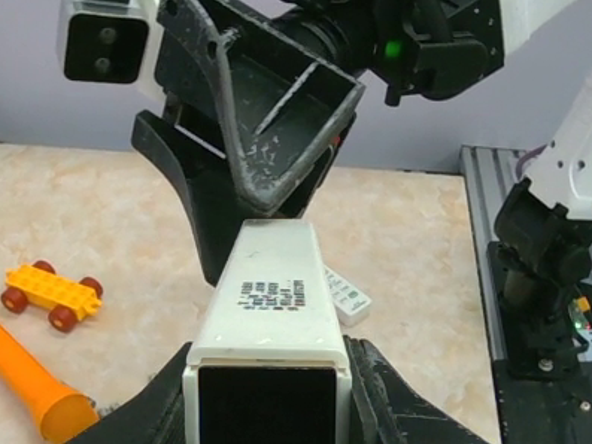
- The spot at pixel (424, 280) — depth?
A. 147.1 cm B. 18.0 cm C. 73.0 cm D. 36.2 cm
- C
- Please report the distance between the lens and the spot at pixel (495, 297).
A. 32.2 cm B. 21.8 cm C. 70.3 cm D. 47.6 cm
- C
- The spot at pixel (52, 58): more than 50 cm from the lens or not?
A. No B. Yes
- B
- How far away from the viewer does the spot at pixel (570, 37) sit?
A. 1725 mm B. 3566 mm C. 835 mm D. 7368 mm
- C
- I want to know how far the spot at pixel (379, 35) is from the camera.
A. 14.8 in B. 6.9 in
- A
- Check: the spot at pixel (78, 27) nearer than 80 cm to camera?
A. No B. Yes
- B
